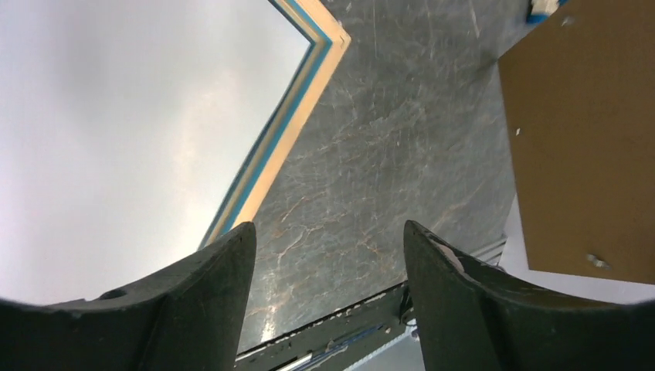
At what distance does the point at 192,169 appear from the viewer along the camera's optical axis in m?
0.24

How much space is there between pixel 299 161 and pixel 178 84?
124mm

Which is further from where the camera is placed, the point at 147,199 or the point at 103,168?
the point at 147,199

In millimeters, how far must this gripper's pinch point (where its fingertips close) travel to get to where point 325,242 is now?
230

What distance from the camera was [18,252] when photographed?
0.20 metres

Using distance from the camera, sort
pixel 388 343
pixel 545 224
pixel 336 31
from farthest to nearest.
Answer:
pixel 388 343, pixel 545 224, pixel 336 31

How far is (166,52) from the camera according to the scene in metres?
0.21

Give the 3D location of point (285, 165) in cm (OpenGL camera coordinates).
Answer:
(-4.3, 2.0, -30.3)

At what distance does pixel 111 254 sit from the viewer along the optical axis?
22.9cm

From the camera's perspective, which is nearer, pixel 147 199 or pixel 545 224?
pixel 147 199

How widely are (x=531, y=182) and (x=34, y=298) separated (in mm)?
500

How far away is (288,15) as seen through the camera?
0.817 ft

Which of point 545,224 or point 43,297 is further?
point 545,224

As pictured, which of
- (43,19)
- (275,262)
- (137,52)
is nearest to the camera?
(43,19)

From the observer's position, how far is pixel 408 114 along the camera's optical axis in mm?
394

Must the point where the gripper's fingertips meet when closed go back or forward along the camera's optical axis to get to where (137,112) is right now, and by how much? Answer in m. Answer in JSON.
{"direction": "forward", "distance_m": 0.062}

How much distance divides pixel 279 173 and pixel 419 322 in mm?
208

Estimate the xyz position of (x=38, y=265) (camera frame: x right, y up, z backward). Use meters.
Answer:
(-0.183, -0.049, -0.205)

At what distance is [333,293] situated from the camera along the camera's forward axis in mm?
418

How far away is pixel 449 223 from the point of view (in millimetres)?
568

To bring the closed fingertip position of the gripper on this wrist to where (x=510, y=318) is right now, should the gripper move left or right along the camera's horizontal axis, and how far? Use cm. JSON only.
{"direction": "right", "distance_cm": 3.4}

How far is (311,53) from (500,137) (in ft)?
1.45

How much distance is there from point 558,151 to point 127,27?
432 mm

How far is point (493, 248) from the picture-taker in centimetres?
77.2

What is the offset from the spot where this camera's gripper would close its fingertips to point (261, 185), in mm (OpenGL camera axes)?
(-56, 19, -121)

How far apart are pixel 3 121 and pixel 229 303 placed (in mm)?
171

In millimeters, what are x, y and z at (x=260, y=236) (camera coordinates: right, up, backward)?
(-68, -46, -312)
